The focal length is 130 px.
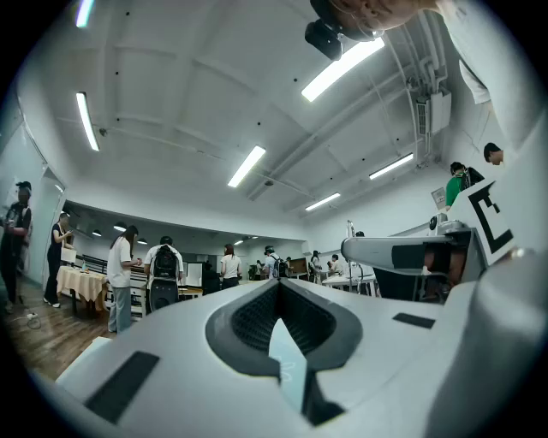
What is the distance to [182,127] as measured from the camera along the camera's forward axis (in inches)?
76.76

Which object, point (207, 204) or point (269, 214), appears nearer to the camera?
point (207, 204)

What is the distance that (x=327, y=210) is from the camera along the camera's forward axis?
507.0cm

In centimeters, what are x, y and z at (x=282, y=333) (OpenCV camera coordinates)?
(3.3, 57.5, 50.7)

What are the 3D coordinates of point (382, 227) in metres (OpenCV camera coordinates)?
(3.473, 0.351, 3.542)

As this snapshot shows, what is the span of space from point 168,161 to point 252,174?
2.27 metres

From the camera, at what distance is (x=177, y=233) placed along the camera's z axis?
4800 millimetres

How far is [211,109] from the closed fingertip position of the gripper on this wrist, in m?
2.88

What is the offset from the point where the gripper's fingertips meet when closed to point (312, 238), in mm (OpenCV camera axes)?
(1519, 858, 5131)

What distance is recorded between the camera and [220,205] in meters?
3.51

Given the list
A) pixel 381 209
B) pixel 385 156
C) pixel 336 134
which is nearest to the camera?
pixel 336 134

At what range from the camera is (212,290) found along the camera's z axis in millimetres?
2463

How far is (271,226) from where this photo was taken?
4468mm

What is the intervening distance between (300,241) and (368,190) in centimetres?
330.9

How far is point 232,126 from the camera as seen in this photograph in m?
2.20

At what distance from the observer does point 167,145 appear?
2176 mm

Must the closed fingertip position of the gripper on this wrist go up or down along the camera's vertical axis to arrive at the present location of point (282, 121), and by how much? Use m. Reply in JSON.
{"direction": "up", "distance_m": 1.927}

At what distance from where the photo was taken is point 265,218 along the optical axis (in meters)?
4.40

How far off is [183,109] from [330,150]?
3277mm

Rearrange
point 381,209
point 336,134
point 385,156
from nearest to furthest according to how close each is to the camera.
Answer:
point 336,134
point 385,156
point 381,209

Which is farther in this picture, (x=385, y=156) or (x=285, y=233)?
(x=285, y=233)

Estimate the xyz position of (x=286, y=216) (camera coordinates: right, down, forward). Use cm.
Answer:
(39.7, 1.4, 507.1)

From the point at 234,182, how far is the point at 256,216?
1.79 meters

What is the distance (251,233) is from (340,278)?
2702 mm

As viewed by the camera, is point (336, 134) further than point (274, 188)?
No

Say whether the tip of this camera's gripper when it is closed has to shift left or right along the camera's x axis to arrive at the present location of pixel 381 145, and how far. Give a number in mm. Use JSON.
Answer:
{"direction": "right", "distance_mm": 2768}

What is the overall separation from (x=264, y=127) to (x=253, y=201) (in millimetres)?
2438
